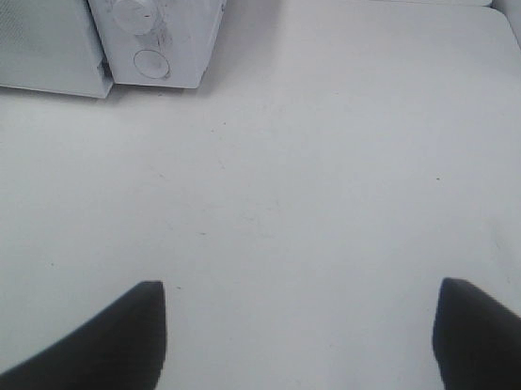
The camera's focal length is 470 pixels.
What is the separation between the fingertips and the microwave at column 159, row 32 (m)?
0.417 m
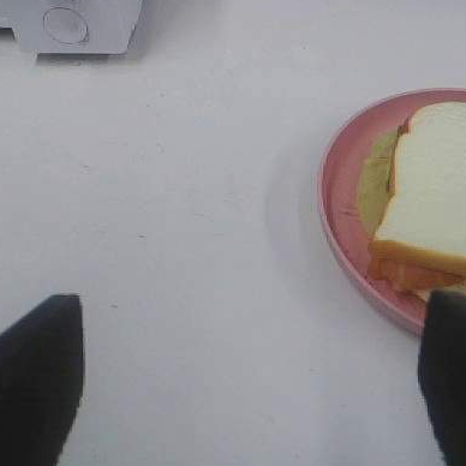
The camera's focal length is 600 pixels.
What is the separation between the fingertips and the pink plate at column 348, row 232 (m)?
0.301 m
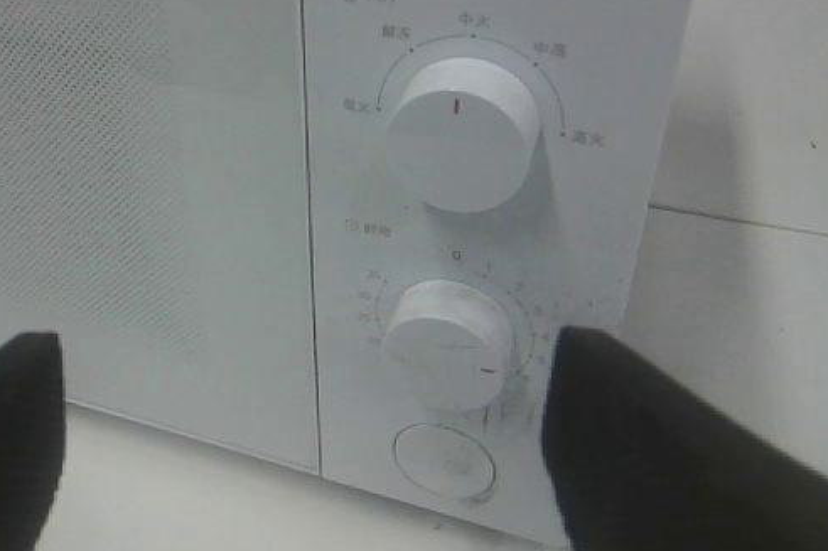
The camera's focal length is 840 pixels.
What is the separation between the fingertips and the round button (m)?
0.198 m
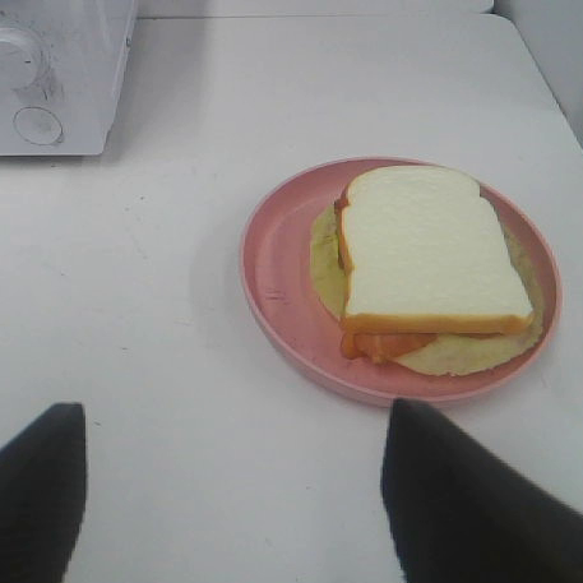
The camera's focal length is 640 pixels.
What is the separation between the fingertips and the sandwich at column 425, row 260 (m)?
0.304 m
